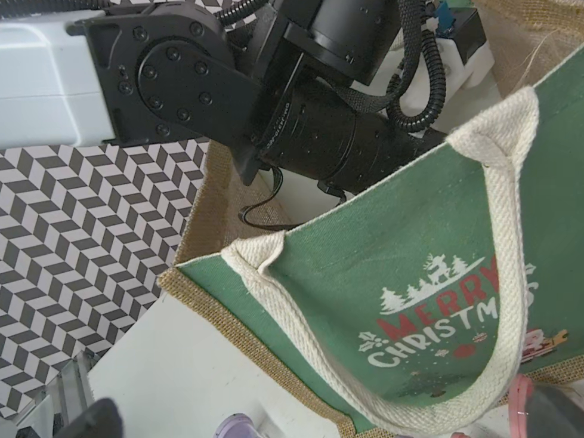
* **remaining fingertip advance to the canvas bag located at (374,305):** 0.110 meters
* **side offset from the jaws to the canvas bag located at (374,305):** right: 0.041 meters
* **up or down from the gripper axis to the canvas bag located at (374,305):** down
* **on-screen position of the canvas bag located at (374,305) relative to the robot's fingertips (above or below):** above
